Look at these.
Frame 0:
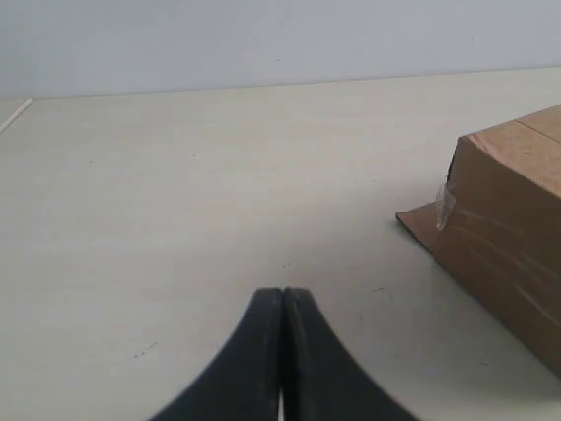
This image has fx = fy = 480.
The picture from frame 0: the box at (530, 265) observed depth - 11.1 in
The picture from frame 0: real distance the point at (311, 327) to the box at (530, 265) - 9.2 in
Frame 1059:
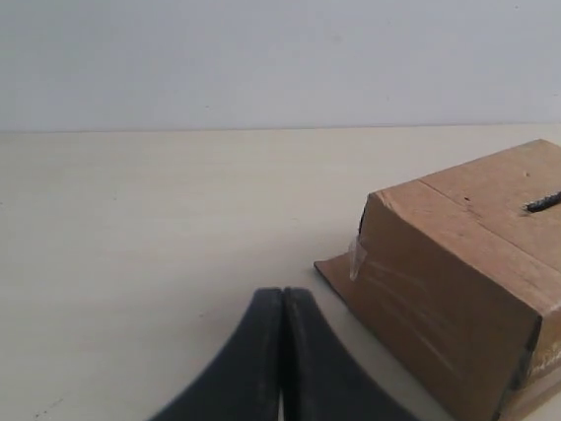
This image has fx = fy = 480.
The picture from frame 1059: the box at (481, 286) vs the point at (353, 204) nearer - the box at (481, 286)
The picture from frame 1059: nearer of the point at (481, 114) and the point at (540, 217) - the point at (540, 217)
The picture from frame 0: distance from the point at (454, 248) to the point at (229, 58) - 16.7 in
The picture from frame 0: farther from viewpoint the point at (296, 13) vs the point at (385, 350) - the point at (296, 13)
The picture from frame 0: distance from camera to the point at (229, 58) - 25.4 in
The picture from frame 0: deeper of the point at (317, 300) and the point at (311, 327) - the point at (317, 300)
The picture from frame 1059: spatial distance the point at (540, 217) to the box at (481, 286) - 3.3 in
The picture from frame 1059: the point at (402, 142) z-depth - 26.1 in
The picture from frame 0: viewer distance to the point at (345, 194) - 17.7 in
